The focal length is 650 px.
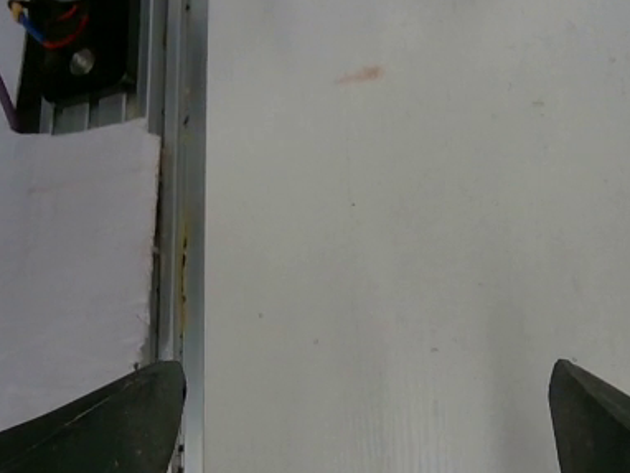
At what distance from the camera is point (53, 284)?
1.421 ft

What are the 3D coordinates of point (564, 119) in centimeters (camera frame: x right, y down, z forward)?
(13.3, -6.2, 33.8)

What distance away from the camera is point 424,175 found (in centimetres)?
35.9

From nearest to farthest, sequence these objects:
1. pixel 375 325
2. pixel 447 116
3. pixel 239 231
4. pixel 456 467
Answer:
pixel 456 467, pixel 375 325, pixel 447 116, pixel 239 231

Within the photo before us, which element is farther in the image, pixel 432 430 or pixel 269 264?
pixel 269 264

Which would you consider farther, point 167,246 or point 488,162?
point 167,246

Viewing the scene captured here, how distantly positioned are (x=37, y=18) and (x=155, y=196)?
0.179 meters

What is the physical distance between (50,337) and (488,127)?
29.5 cm

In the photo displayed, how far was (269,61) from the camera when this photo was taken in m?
0.426

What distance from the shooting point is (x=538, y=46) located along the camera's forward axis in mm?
358

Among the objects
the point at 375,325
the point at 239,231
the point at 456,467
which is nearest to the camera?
the point at 456,467

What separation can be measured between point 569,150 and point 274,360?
7.64 inches

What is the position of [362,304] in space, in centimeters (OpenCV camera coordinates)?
(2.6, 3.7, 34.8)

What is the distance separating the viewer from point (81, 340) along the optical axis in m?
0.409

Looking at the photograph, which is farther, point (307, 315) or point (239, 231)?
point (239, 231)

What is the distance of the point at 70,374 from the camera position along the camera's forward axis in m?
0.404

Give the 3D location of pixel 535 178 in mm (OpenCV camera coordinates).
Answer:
(116, -31, 333)

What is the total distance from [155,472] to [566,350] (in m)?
0.226

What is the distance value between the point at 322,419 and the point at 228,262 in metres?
0.111

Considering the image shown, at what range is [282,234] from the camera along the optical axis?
1.251 feet

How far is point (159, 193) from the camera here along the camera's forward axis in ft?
1.410

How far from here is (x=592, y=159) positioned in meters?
0.325

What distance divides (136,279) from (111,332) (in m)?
0.035
